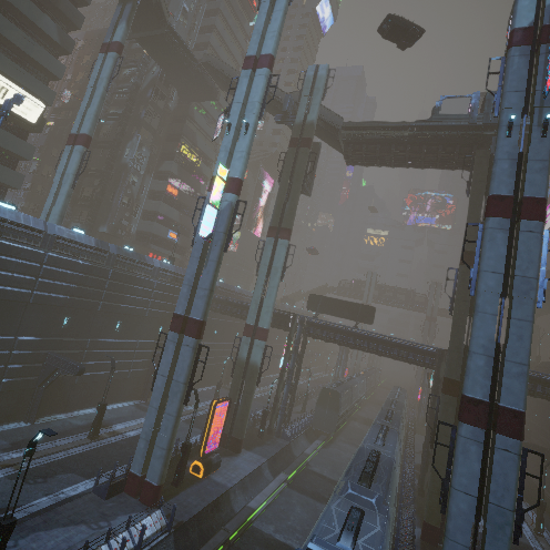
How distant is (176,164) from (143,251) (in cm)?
1329

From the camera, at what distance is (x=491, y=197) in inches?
657

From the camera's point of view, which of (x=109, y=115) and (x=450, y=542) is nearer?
(x=450, y=542)

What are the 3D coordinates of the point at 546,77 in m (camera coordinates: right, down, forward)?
(12.49, -9.23, 16.41)

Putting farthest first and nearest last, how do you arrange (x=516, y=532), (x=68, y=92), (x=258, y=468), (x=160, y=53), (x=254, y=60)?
(x=68, y=92) → (x=160, y=53) → (x=258, y=468) → (x=254, y=60) → (x=516, y=532)

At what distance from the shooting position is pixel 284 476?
2928 cm

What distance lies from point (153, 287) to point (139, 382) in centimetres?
966

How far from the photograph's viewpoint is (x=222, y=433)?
26704mm

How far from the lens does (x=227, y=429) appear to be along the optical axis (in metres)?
30.4

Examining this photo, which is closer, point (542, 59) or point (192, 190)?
point (542, 59)

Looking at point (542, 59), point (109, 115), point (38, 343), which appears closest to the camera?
point (542, 59)

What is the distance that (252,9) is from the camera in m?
57.9

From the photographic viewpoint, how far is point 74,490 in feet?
64.0

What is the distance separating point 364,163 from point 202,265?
21138 millimetres

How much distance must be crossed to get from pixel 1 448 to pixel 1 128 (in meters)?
27.2

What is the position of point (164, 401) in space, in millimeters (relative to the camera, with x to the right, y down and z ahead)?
(-6560, 7346, 21205)

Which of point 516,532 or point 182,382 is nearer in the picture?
point 516,532

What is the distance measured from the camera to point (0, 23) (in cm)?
2752

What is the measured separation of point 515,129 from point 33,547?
28.0 meters

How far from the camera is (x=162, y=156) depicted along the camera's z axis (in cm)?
4923

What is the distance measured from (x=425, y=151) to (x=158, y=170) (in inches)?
1365

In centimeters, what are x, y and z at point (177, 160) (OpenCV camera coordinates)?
(-1409, -1662, 4904)

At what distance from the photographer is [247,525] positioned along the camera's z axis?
22583mm
